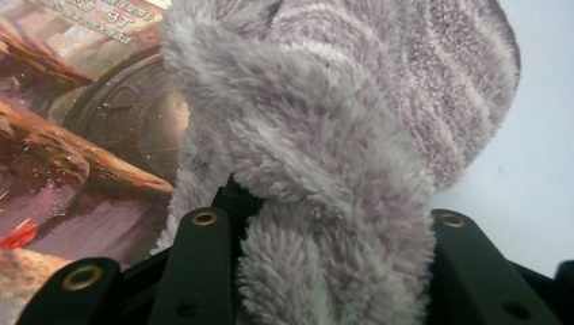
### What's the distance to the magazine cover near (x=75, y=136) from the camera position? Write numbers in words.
eleven centimetres

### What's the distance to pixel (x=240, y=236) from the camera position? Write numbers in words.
seven centimetres

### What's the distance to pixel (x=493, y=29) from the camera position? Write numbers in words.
nine centimetres

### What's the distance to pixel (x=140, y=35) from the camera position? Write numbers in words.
fourteen centimetres

